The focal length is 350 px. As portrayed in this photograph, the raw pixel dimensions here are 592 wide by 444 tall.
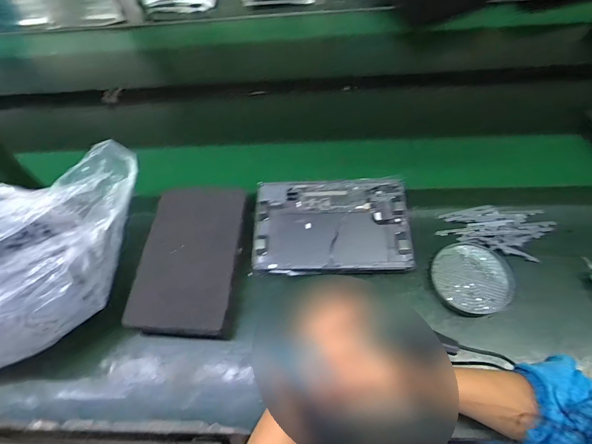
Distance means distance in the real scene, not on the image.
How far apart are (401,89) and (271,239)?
0.896 meters

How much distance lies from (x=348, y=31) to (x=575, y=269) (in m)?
0.981

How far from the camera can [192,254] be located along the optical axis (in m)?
0.568

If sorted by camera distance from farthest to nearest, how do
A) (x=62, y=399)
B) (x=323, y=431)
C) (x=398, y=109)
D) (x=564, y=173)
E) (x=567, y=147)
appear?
(x=398, y=109)
(x=564, y=173)
(x=567, y=147)
(x=62, y=399)
(x=323, y=431)

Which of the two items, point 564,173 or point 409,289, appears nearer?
point 409,289

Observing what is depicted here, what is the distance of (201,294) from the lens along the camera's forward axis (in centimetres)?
53.9

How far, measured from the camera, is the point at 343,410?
0.453 m

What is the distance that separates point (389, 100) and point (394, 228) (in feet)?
2.858

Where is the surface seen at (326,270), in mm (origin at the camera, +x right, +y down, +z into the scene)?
(48, 78, 564)

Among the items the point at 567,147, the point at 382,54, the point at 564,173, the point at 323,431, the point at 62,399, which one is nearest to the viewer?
the point at 323,431

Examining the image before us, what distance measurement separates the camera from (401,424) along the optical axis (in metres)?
0.430

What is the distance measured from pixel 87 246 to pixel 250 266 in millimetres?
234

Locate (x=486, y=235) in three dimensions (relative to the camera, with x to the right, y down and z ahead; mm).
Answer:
(325, 23, 597)

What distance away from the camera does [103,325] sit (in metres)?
0.569

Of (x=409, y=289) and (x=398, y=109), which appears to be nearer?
(x=409, y=289)

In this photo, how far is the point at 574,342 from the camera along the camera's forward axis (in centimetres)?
53.0

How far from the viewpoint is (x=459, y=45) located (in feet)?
3.248

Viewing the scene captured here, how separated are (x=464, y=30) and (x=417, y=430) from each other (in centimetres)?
93.0

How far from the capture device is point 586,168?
2.403 feet

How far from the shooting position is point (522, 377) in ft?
1.425

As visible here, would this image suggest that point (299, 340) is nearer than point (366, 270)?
Yes

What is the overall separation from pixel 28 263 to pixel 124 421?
256 millimetres

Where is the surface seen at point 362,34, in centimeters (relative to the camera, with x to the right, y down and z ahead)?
(21.9, -61.5, 115.2)
